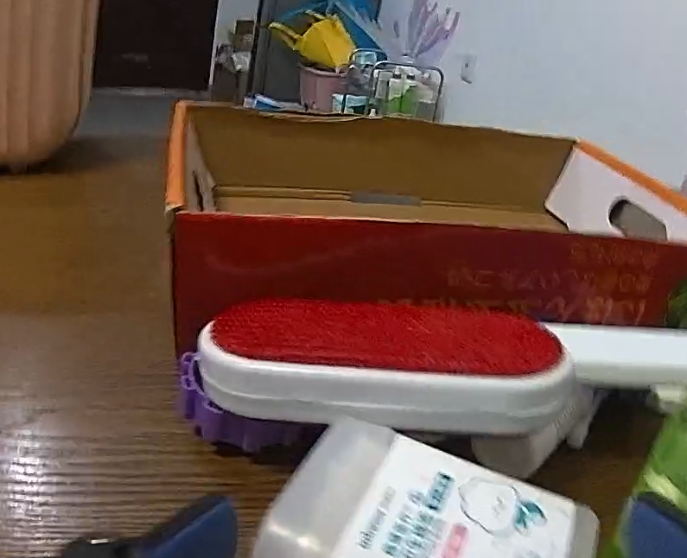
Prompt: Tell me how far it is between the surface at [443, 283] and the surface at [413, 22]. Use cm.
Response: My estimate is 236.2 centimetres.

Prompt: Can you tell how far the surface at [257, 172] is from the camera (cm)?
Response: That's 46.6 centimetres.

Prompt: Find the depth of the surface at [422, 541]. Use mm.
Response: About 148 millimetres.

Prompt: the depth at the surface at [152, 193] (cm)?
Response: It's about 47.1 centimetres away.

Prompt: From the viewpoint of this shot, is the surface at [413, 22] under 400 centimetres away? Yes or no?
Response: Yes.

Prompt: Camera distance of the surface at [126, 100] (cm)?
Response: The surface at [126, 100] sits about 418.0 centimetres away.

